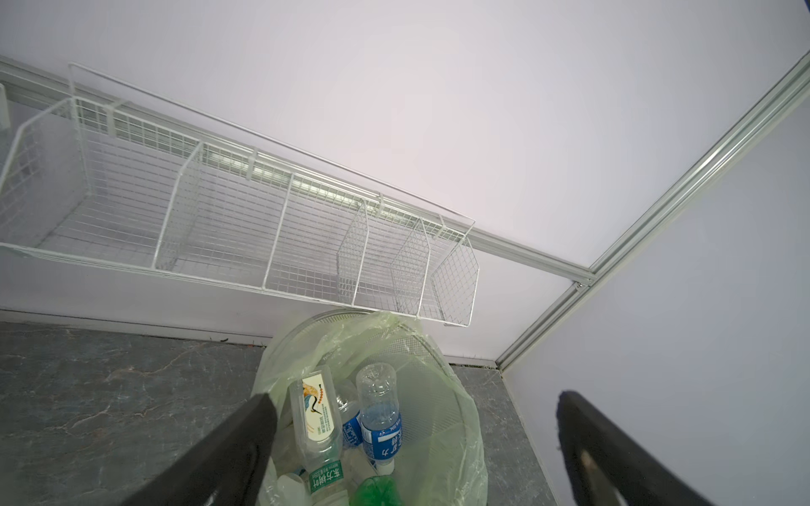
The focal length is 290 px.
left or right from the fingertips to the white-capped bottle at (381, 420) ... Left
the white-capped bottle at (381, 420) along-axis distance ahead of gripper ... 22 cm
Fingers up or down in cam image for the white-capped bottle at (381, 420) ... Down
